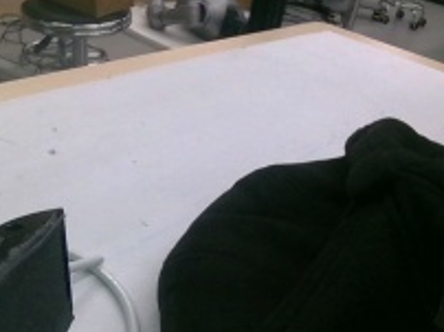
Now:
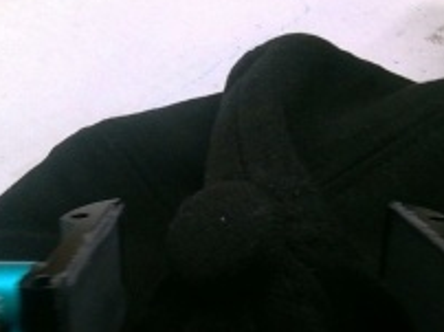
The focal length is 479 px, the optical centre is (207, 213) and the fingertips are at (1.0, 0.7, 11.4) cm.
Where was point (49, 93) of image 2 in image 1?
[206, 158]
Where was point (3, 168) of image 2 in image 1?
[185, 200]
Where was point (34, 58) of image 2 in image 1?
[191, 136]
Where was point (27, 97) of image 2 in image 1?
[192, 160]
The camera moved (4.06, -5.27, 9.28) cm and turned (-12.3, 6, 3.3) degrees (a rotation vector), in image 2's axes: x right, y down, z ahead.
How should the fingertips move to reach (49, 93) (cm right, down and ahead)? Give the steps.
Same point in image 1: (206, 158)
Lens distortion: small
With the camera's turn undone = (206, 158) rotated by (12.3, -6, -3.3) degrees = (148, 50)
Disparity in x = 148 - 49 = 99 px
Pixels from centre = 148 - 207 = -59 px
Depth = (focal length * move right - pixels from centre * move ahead) / disparity = (479 * 4.06 - (-59) * 9.28) / 99 = (1944.74 - (-547.52)) / 99 = 2492.26 / 99 = 25.2 cm
Right of the camera = (x - centre x) * depth / focal length = (49 - 207) * 25.2 / 479 = -8.3 cm
Down from the camera = (y - centre y) * depth / focal length = (93 - 213) * 25.2 / 479 = -6.3 cm
From the fingertips = (right, down, depth) - fingertips = (-8.3, -6.3, 25.2) - (1.0, 0.7, 11.4) = (-9.3, -7.0, 13.8) cm
Between the fingers? no
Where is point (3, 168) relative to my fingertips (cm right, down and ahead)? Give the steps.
Same point in image 1: (185, 200)
Lens distortion: small
With the camera's turn undone = (185, 200) rotated by (12.3, -6, -3.3) degrees = (129, 97)
Disparity in x = 129 - 3 = 126 px
Pixels from centre = 129 - 207 = -78 px
Depth = (focal length * move right - pixels from centre * move ahead) / disparity = (479 * 4.06 - (-78) * 9.28) / 126 = (1944.74 - (-723.84)) / 126 = 2668.58 / 126 = 21.2 cm
Right of the camera = (x - centre x) * depth / focal length = (3 - 207) * 21.2 / 479 = -9.0 cm
Down from the camera = (y - centre y) * depth / focal length = (168 - 213) * 21.2 / 479 = -2.0 cm
From the fingertips = (right, down, depth) - fingertips = (-9.0, -2.0, 21.2) - (1.0, 0.7, 11.4) = (-10.0, -2.7, 9.8) cm
Between the fingers? no
